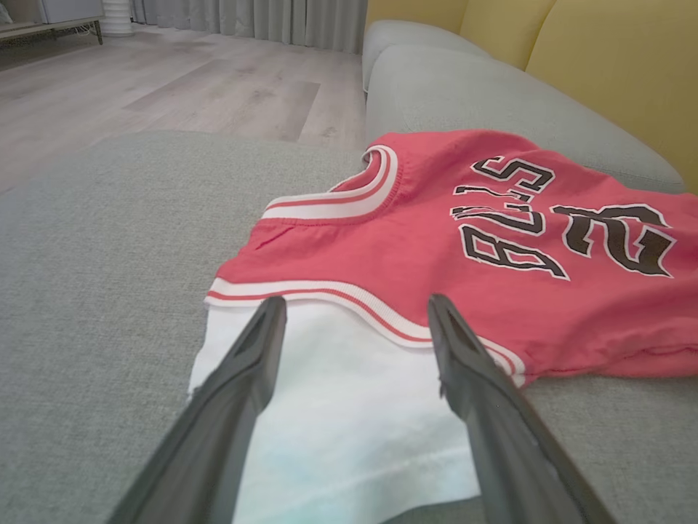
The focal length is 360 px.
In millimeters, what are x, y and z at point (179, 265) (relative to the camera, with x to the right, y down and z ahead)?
(-97, 2, 207)

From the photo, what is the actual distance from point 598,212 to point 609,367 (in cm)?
15.6

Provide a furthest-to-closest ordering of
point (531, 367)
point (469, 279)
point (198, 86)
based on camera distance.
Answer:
point (198, 86) > point (469, 279) > point (531, 367)

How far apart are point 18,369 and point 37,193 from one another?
185 mm

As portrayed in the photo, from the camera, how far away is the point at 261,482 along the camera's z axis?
0.399 feet

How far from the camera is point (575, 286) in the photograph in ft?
0.68

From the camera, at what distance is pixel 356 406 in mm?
142

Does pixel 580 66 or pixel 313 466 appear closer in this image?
pixel 313 466

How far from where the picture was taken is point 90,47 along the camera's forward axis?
2241 mm

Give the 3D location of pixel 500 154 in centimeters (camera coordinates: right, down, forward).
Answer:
(13.4, -9.4, 31.2)

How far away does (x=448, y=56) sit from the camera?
1.19m

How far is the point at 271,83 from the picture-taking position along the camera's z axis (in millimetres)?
2072

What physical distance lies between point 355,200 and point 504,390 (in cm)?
19.0

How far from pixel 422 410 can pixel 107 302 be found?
6.41 inches

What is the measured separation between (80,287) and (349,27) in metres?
3.65

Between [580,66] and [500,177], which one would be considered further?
[580,66]

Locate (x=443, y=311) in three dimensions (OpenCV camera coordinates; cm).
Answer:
(2.5, 1.3, 9.4)

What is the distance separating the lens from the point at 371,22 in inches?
102.82

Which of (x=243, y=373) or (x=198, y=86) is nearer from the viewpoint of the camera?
(x=243, y=373)

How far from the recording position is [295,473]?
0.404ft

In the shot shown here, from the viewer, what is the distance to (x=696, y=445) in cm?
15.1

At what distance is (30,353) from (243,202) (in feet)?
0.51

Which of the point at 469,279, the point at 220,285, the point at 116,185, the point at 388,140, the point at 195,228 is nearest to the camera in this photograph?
the point at 220,285
